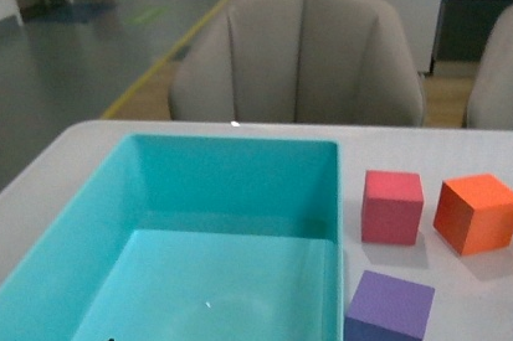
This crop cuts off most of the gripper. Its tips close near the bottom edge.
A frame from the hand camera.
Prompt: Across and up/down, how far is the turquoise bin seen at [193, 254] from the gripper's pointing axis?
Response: 0.083 m left, then 0.219 m down.

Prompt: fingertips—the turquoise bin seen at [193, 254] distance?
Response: 0.439 m.

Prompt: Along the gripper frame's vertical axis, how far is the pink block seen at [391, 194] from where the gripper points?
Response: 0.154 m down.

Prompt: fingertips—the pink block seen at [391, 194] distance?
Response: 0.435 m.

